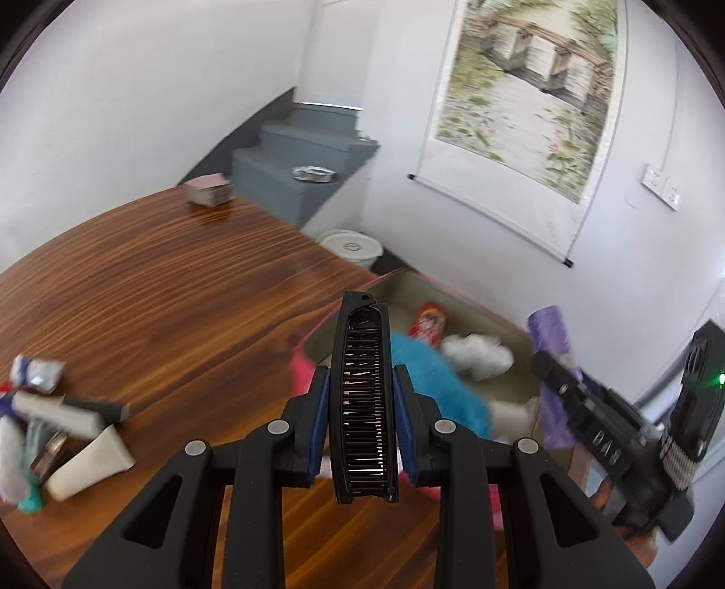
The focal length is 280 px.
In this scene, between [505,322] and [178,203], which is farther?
[178,203]

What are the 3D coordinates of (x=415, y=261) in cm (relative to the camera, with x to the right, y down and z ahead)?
(29.2, -20.6, 136.3)

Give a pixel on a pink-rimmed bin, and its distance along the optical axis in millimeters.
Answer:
(480, 313), 284 millimeters

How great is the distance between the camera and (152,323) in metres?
0.259

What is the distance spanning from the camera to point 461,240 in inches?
44.53

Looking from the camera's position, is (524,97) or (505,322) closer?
(505,322)

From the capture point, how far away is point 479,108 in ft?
2.642

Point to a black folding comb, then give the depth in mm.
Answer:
(363,403), 108 mm

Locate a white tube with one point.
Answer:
[91,467]

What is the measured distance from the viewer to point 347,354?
4.83 inches

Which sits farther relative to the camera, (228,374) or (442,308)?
(442,308)

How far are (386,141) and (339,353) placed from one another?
1.371 m

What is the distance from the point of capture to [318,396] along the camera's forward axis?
0.096 m

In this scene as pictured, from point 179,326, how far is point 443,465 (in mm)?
299

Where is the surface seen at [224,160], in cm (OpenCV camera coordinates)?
(-91.4, -97.2, 157.4)

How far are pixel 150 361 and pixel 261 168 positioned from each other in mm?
1436

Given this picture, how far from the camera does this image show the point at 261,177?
4.545ft

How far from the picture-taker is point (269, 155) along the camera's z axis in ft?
5.012

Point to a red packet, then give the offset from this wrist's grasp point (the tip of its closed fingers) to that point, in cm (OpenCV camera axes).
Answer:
[428,324], offset (7.5, -1.2, 15.4)

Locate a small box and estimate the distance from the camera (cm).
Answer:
(209, 188), 47.2 cm

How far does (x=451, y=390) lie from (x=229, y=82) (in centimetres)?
199.7

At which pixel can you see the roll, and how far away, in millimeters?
(551, 345), 168 millimeters

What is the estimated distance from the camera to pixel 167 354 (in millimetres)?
234
